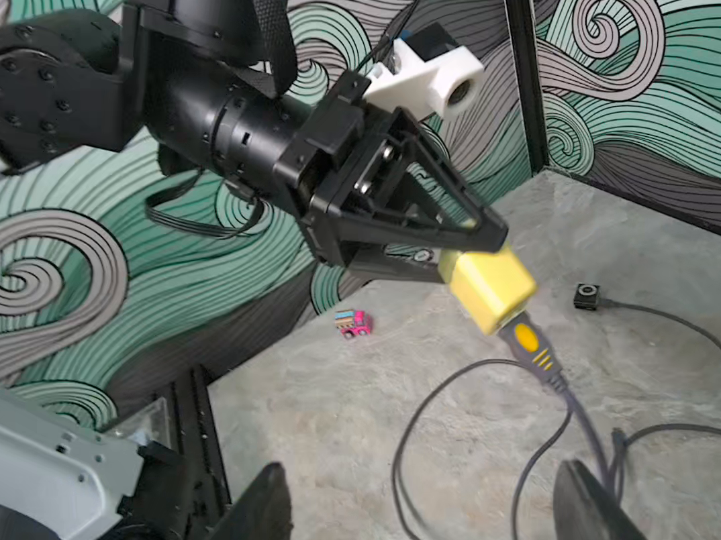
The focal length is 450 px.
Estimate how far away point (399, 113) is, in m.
0.219
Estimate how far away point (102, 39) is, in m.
0.227
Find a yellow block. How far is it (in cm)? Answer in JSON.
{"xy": [489, 280], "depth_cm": 21.1}
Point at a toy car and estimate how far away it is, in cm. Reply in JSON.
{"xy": [350, 319], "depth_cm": 68.8}
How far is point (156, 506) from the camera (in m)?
0.391
